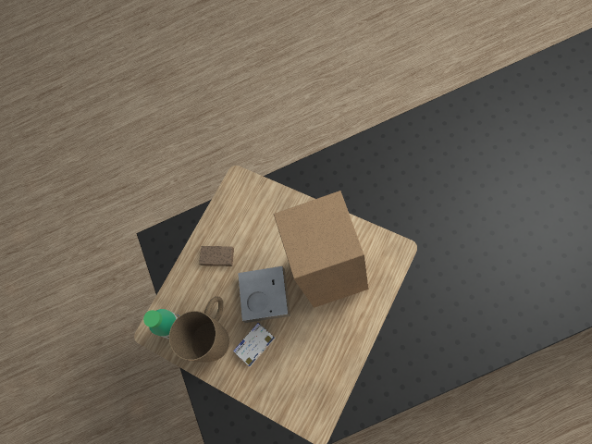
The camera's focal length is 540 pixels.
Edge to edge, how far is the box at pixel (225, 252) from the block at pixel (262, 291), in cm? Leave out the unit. 2.9
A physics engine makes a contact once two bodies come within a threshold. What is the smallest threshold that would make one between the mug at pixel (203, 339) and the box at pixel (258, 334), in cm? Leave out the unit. 1.4
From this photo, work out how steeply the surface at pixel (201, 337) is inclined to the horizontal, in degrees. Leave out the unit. 0
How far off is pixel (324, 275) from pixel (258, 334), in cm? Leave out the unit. 26.1
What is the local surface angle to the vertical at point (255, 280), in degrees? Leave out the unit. 90
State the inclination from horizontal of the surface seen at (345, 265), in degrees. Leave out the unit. 89
